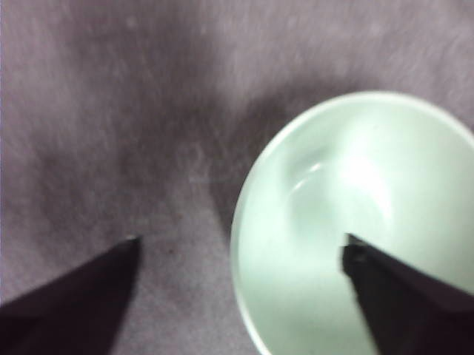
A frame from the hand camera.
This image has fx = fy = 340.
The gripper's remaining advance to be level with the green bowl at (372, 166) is 6.7 centimeters.
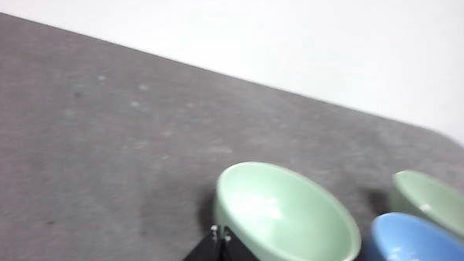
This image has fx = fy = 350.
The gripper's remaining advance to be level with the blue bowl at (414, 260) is 22.2 centimeters.
